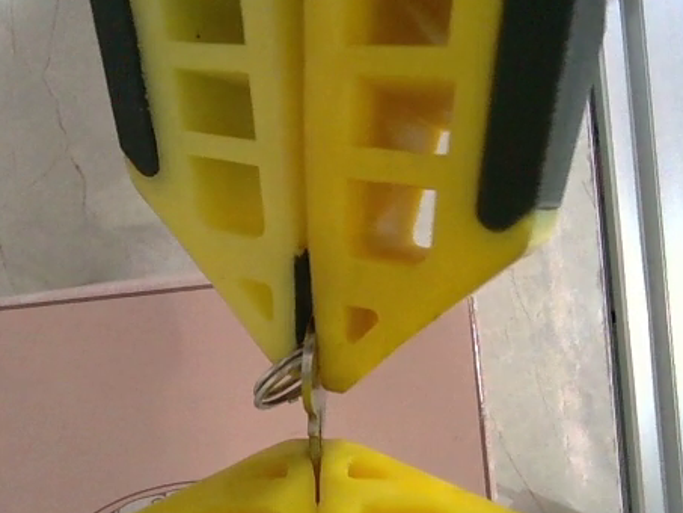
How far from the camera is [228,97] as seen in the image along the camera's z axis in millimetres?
73

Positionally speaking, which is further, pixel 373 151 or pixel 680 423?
pixel 680 423

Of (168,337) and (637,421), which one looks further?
(637,421)

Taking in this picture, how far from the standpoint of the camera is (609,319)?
0.893ft

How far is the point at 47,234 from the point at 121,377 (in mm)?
118

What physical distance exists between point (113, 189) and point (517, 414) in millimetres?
215

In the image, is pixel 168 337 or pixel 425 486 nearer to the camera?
pixel 425 486

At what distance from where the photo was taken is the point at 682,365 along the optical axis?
0.27 m

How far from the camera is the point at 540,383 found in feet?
0.90

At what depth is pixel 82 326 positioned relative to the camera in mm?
190

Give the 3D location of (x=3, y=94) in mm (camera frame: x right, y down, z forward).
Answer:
(-160, -77, 270)

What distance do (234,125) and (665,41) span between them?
257mm

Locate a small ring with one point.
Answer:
(279, 382)

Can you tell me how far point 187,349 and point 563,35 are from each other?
0.534ft

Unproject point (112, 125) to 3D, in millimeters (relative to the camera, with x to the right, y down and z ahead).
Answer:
(-107, -61, 271)

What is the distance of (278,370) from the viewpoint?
3.23 inches

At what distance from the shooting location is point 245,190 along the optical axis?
80 mm

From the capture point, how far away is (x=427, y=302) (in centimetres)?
6.9

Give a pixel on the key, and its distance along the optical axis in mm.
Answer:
(315, 415), 83 mm
